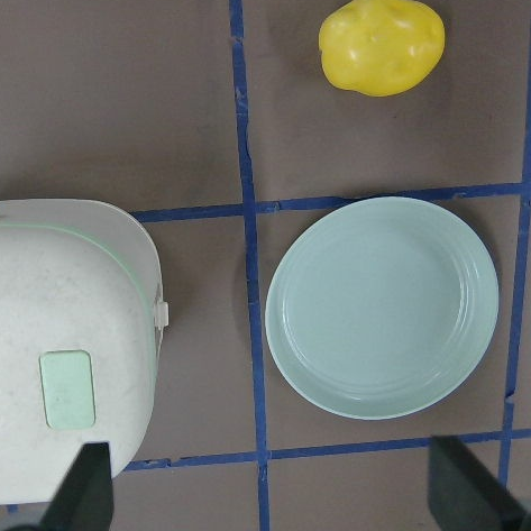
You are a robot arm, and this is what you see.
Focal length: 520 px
<question>Wider than 3.8 cm? I mean the button at (70, 387). Answer in JSON.</question>
<answer>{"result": false}</answer>
<question>What's the distance from my viewpoint to the button at (70, 387), in cm? Answer in JSON.</question>
<answer>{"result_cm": 27}</answer>
